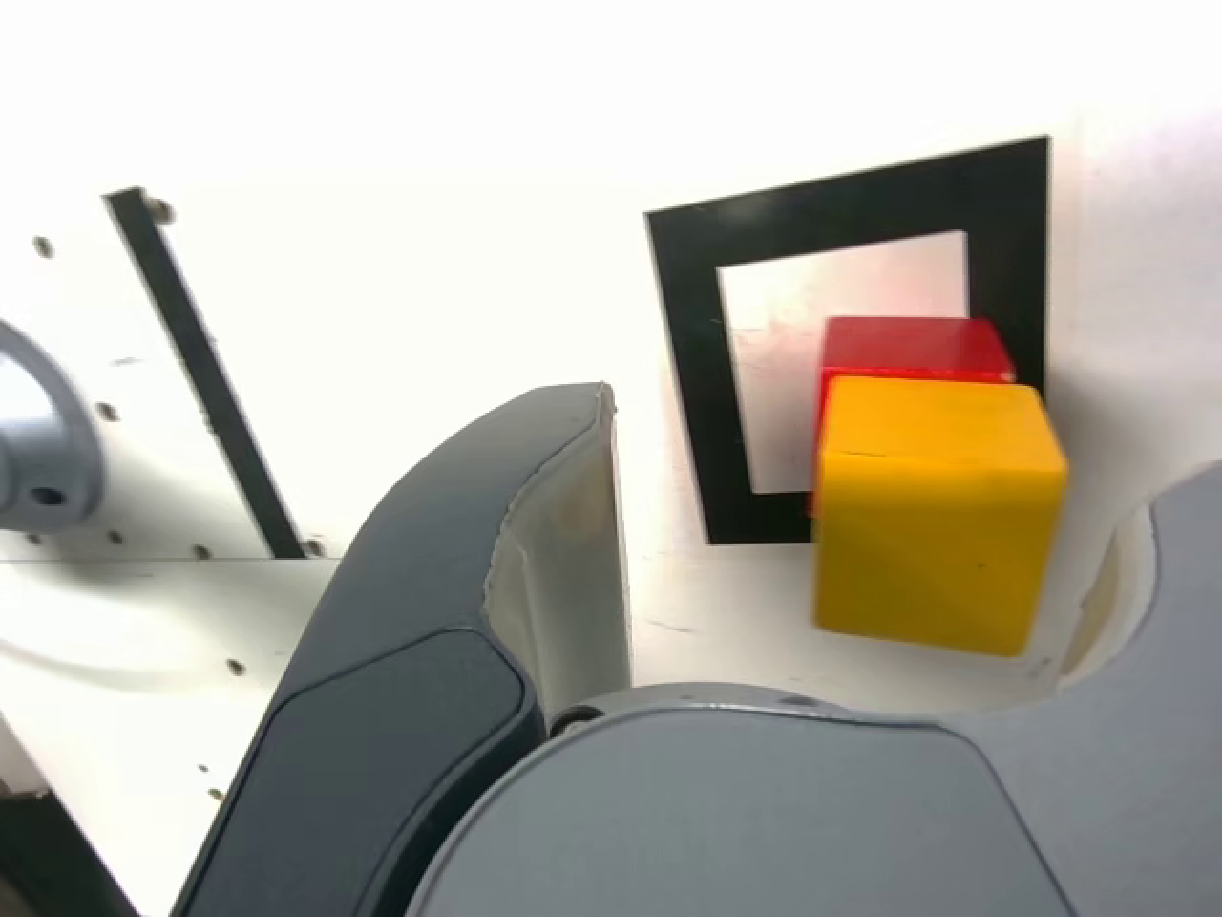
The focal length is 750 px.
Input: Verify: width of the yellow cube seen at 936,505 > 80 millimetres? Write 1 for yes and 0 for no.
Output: 0
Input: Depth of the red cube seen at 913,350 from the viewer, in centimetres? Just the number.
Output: 17.2
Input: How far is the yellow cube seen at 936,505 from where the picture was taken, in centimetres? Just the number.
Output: 13.1
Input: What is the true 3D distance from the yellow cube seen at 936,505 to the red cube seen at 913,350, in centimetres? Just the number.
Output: 5.5
